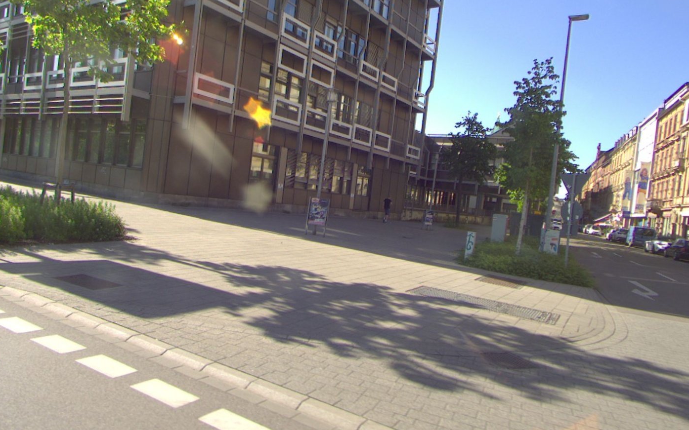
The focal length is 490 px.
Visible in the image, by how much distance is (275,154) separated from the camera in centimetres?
2627

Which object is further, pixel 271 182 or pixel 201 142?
pixel 271 182

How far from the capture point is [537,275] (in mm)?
13203

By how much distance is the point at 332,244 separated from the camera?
15.1 metres

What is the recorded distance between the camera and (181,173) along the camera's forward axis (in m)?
21.1

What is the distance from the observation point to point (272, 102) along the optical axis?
2390cm

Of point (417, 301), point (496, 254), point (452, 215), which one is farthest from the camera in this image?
point (452, 215)

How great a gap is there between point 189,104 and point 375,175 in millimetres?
17813

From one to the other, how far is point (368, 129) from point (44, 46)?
24.1m

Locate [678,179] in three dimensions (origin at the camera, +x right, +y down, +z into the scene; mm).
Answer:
(33292, -3428, 51016)

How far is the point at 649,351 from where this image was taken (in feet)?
22.3

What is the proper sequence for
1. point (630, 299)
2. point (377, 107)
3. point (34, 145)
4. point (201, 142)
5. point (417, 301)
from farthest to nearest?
point (377, 107), point (34, 145), point (201, 142), point (630, 299), point (417, 301)

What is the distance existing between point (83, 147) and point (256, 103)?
32.0ft

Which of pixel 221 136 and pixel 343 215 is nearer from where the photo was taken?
pixel 221 136

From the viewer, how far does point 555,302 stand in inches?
395

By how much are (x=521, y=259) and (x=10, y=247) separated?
490 inches

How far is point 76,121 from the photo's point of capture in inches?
931

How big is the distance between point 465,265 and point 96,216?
32.0 feet

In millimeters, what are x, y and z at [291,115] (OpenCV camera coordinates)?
(-2956, -5299, 26825)

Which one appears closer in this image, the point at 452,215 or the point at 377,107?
the point at 377,107

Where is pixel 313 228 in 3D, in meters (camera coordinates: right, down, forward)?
(-1.30, 0.56, 20.16)

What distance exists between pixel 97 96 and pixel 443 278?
17.4 metres

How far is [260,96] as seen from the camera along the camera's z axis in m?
23.4
